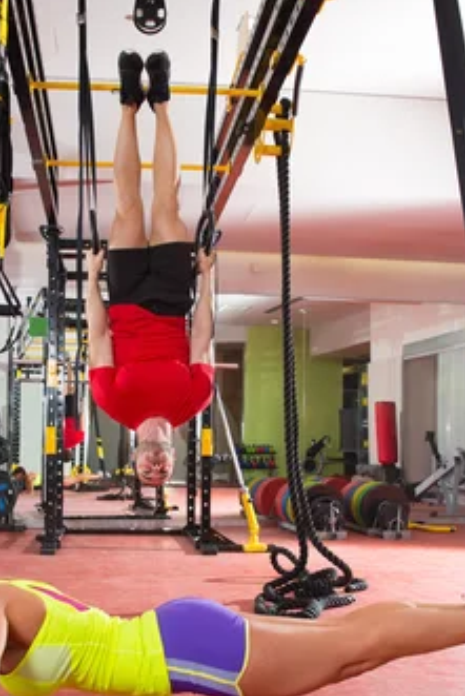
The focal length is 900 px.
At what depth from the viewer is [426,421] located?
14.6 metres

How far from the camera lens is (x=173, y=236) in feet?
13.7

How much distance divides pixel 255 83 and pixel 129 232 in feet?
2.88

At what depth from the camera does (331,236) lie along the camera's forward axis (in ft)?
32.4

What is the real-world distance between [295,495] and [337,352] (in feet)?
46.1

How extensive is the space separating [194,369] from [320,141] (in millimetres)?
4498

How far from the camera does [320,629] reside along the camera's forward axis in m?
2.16

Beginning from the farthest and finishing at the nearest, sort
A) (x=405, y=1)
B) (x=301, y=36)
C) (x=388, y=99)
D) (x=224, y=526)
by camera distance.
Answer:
(x=224, y=526)
(x=388, y=99)
(x=405, y=1)
(x=301, y=36)

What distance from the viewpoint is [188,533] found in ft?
28.3

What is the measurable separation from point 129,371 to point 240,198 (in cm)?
487

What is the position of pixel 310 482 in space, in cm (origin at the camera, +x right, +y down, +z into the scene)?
(90, 157, 1047)

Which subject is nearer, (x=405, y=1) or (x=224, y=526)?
(x=405, y=1)

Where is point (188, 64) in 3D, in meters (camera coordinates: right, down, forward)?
(-0.36, -2.22, 7.38)

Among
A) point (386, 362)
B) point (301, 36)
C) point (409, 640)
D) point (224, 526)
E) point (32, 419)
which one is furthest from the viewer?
point (32, 419)

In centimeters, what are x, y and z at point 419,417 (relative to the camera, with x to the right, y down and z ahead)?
(298, 112, 1459)

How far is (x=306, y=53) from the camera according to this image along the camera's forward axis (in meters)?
7.32

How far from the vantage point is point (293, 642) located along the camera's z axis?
2111 mm

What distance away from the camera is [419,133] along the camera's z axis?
27.5 ft

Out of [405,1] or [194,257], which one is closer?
[194,257]

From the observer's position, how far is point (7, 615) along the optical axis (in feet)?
6.75

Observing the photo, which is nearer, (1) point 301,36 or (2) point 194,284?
(1) point 301,36

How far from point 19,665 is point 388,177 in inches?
270

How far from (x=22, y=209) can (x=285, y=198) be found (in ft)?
18.6
